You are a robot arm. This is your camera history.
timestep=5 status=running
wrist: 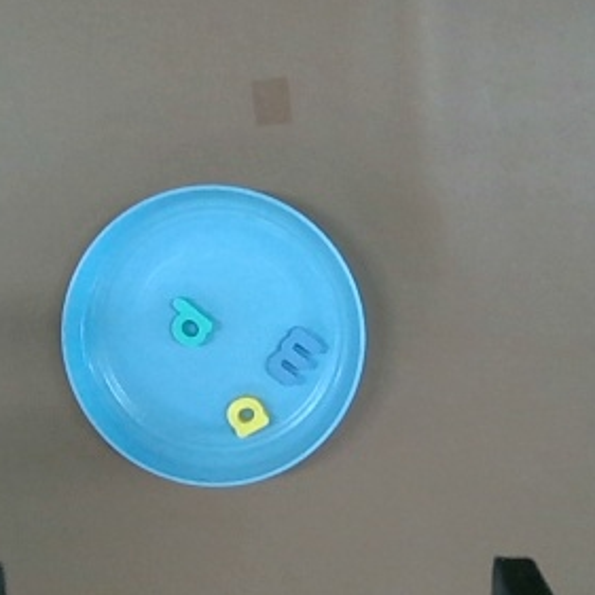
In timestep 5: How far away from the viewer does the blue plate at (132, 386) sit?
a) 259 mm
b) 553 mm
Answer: b
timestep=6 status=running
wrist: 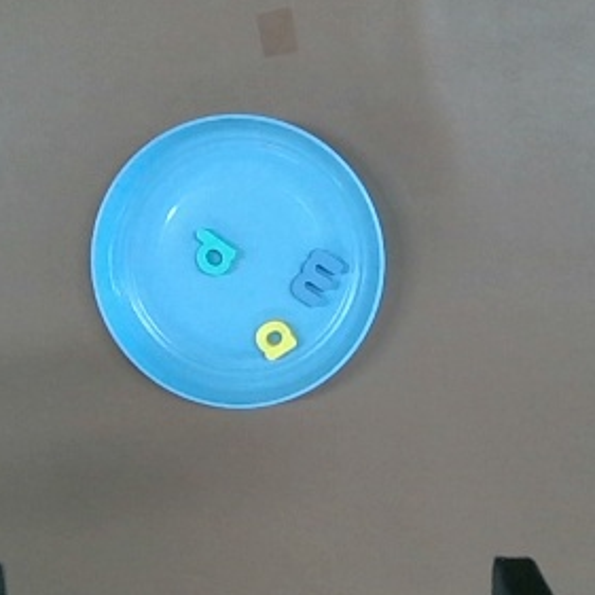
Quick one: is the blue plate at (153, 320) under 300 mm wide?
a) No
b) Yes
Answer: b
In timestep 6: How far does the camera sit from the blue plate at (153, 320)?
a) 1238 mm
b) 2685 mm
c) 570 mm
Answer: c
